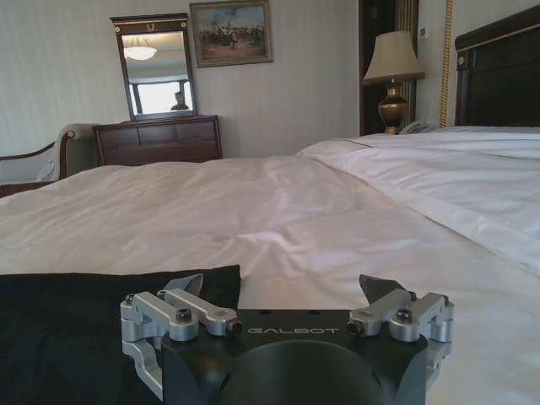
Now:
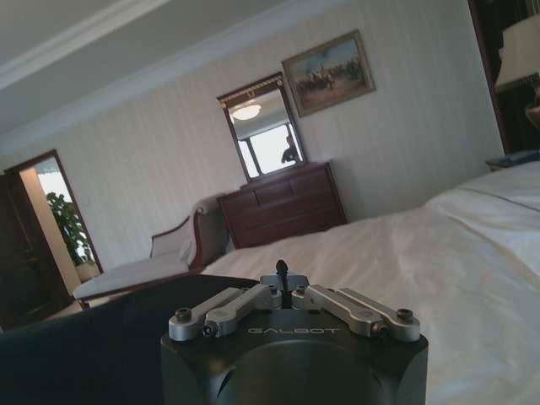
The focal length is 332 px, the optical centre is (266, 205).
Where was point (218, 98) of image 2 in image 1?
[112, 19]
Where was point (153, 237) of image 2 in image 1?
[2, 159]
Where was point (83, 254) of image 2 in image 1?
out of view
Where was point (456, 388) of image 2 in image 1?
[292, 216]
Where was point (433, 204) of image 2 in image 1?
[300, 152]
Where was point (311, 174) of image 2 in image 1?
[199, 123]
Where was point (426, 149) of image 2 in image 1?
[303, 128]
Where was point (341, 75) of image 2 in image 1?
[245, 37]
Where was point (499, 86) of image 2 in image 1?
[366, 80]
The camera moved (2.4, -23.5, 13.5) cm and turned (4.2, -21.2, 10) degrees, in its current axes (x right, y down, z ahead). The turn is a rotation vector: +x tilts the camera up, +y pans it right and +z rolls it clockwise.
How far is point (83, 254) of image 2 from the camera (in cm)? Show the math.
In image 1: out of view, so can't triangulate
Depth ≈ 549.9 cm
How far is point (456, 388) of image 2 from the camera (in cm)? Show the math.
In image 1: (292, 216)
Lens distortion: small
With the camera's turn undone = (292, 216) rotated by (-4.2, 21.2, -10) degrees = (430, 226)
Shift in y = 226 - 388 = -162 px
Pixels from centre = 226 - 205 = 21 px
Depth = (focal length · move down - pixels from centre · move ahead) / shift = (332 · (-23.5) - 21 · 13.5) / (-162) = (-7802 - 283.5) / (-162) = -8085.5 / (-162) = 49.9 cm
